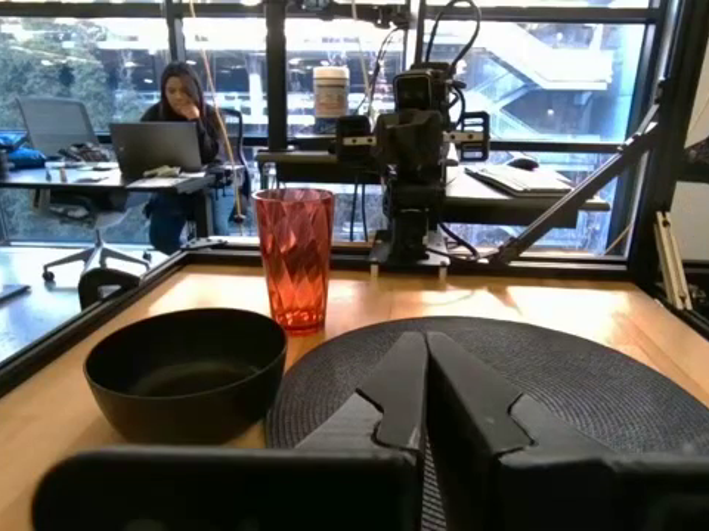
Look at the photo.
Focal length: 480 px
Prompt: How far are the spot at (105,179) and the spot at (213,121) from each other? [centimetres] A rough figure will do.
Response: 65 cm

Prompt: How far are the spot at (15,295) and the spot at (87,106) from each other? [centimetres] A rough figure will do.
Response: 145 cm

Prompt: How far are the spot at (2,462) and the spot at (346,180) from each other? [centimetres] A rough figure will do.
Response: 86 cm

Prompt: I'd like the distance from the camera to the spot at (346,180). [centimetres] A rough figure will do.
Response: 111 cm

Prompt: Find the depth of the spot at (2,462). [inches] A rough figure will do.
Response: 14 in

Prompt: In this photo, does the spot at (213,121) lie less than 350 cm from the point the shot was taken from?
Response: yep

